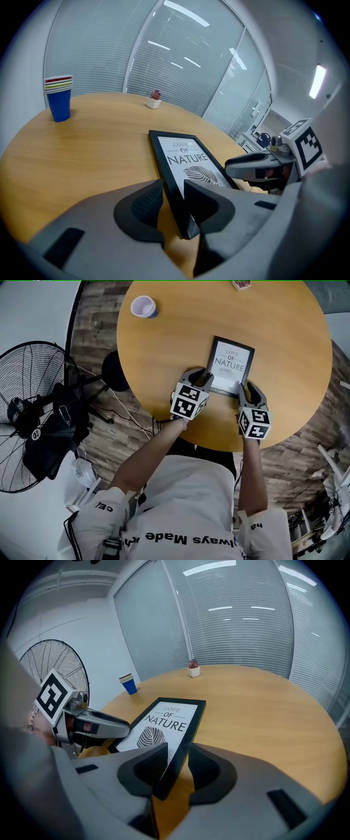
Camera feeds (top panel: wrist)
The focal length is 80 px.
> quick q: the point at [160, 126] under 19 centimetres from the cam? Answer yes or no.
no
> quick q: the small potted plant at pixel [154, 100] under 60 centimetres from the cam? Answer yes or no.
yes
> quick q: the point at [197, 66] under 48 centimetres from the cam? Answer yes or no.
no
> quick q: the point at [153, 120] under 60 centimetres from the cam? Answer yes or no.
yes
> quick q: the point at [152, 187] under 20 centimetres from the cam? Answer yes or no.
yes
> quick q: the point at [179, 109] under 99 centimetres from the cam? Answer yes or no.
yes
